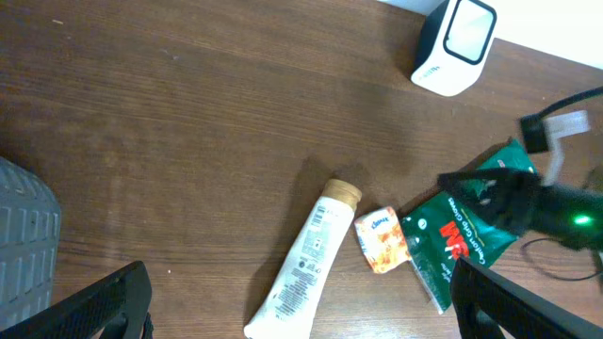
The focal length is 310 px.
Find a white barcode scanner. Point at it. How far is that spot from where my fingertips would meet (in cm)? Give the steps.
Where the fingertips would meet: pixel (298, 278), depth: about 9.5 cm
White barcode scanner: pixel (457, 31), depth: about 43.2 cm
Ahead = object depth - fingertip depth = 43.2 - 9.5 = 33.7 cm
Right of the fingertips: about 22.2 cm
Down from the fingertips: about -23.1 cm
Distance = sqrt(ahead^2 + right^2 + down^2) = sqrt(33.7^2 + 22.2^2 + (-23.1)^2) = 46.5 cm
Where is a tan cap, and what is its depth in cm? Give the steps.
Location: (342, 191)
Edges: (325, 184), (359, 200)
Span in the image = sqrt((359 - 325)^2 + (200 - 184)^2) = 38 px
Actual span: about 4.6 cm
Depth = focal length * actual span / span in the image = 310 * 4.6 / 38 = 37.5 cm
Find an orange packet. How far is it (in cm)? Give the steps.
Location: (383, 246)
Edges: (372, 212), (391, 268)
Span in the image = sqrt((391 - 372)^2 + (268 - 212)^2) = 59 px
Actual span: about 7.6 cm
Depth = focal length * actual span / span in the image = 310 * 7.6 / 59 = 39.9 cm
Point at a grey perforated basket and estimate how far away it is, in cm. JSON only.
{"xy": [30, 211], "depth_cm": 22.4}
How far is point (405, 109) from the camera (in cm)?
47.5
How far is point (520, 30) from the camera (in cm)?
55.1
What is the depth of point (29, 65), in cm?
32.6
